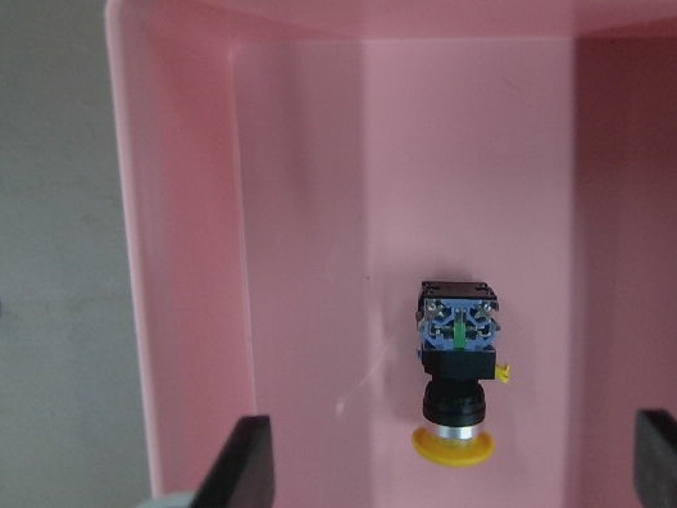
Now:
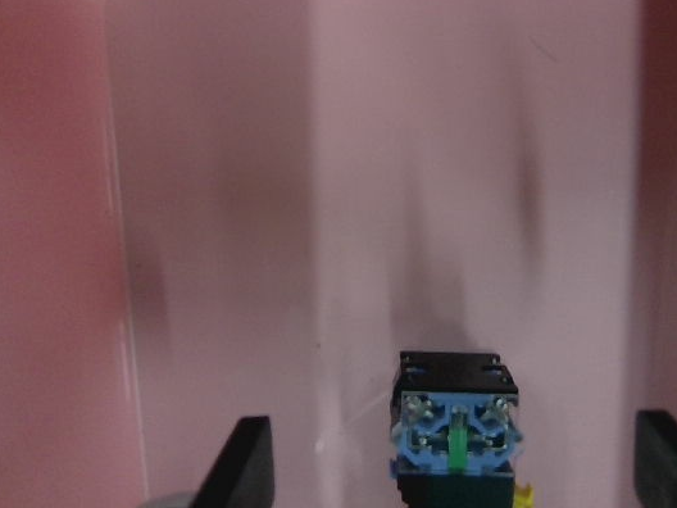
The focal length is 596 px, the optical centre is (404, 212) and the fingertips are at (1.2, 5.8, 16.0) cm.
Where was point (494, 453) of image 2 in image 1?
[482, 338]
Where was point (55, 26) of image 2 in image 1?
[210, 78]
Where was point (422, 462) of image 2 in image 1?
[437, 343]
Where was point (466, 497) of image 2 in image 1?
[465, 365]
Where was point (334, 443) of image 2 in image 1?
[378, 344]
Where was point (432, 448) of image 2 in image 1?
[443, 335]
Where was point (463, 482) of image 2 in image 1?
[463, 356]
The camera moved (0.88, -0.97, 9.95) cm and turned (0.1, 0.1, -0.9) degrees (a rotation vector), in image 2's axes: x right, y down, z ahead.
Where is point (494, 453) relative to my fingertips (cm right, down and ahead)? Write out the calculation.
Match in image 1: (482, 338)
Lens distortion: small
Corrected for the turn = (482, 338) rotated by (-0.1, -0.1, 0.9) degrees = (479, 340)
Disparity in y = 340 - 453 = -113 px
Pixels from centre = 340 - 212 = 128 px
Depth = (focal length × move down - pixels from centre × move ahead) / disparity = (596 × (-0.97) - 128 × 9.95) / (-113) = (-578.12 - 1273.6) / (-113) = -1851.72 / (-113) = 16.4 cm
Right of the camera = (x - centre x) × depth / focal length = (494 - 404) × 16.4 / 596 = 2.5 cm
Down from the camera = (y - centre y) × depth / focal length = (453 - 212) × 16.4 / 596 = 6.6 cm
From the fingertips = (right, down, depth) - fingertips = (2.5, 6.6, 16.4) - (1.2, 5.8, 16.0) = (1.3, 0.8, 0.4) cm
Would closing now pinch that exact spot? yes
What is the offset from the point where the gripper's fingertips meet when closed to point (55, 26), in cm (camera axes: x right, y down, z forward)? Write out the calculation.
Match in image 1: (210, 78)
Lens distortion: small
Corrected for the turn = (210, 78) rotated by (-0.1, -0.1, 0.9) degrees = (211, 76)
Disparity in x = 211 - 55 = 156 px
Pixels from centre = 211 - 404 = -193 px
Depth = (focal length × move right - pixels from centre × move ahead) / disparity = (596 × 0.88 - (-193) × 9.95) / 156 = (524.48 - (-1920.35)) / 156 = 2444.83 / 156 = 15.7 cm
Right of the camera = (x - centre x) × depth / focal length = (55 - 404) × 15.7 / 596 = -9.2 cm
Down from the camera = (y - centre y) × depth / focal length = (26 - 212) × 15.7 / 596 = -4.9 cm
From the fingertips = (right, down, depth) - fingertips = (-9.2, -4.9, 15.7) - (1.2, 5.8, 16.0) = (-10.4, -10.7, -0.3) cm
Would closing now pinch that exact spot? no
